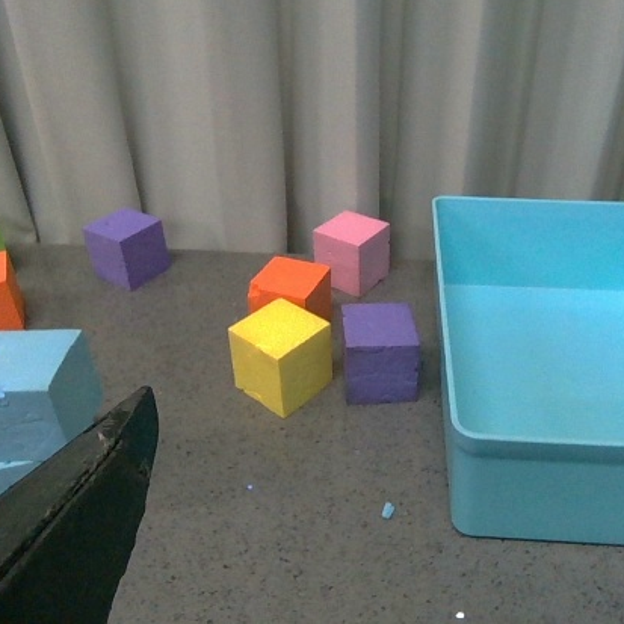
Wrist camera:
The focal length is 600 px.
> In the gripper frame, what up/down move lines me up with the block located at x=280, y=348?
21.4 cm down.
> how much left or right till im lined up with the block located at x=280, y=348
5.8 cm to the left.
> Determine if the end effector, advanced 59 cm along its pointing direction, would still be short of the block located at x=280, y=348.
Nope.
